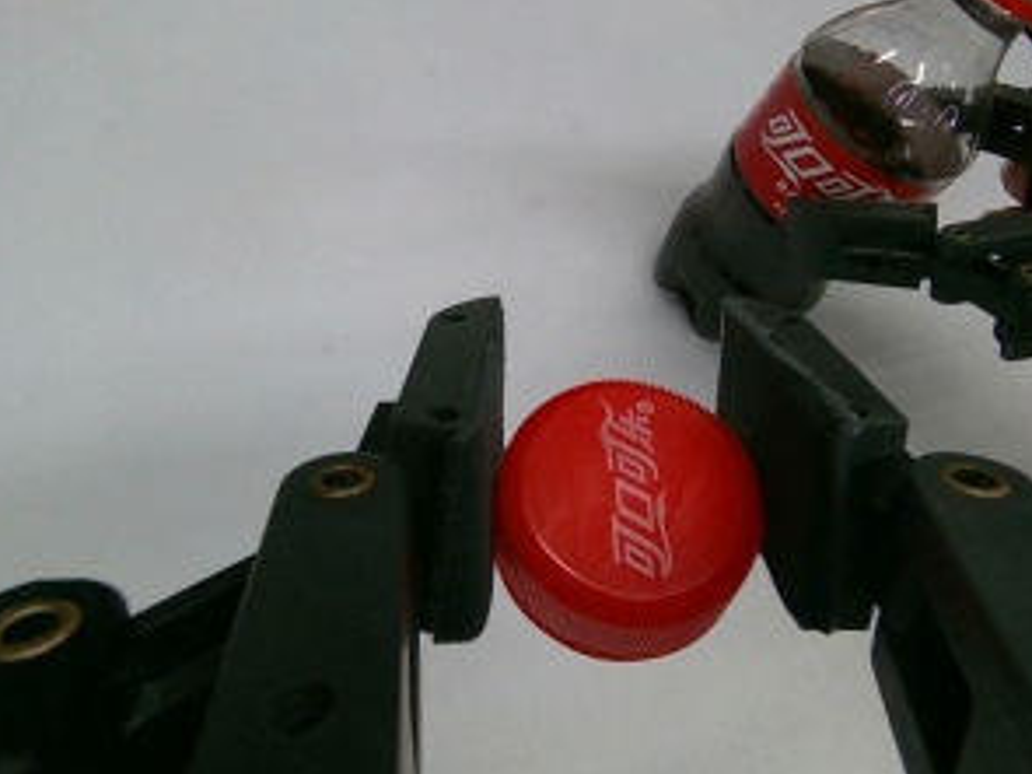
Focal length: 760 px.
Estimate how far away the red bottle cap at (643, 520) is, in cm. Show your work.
Physical span ≈ 3.1 cm
Edges: (498, 520), (760, 520)
Span in pixels = 760 − 498 = 262 px
Distance from the camera = focal length × physical span ÷ span in pixels = 760 × 3.1 ÷ 262 = 9.0 cm
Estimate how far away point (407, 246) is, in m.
0.26
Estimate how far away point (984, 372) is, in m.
0.34
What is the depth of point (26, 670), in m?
0.05
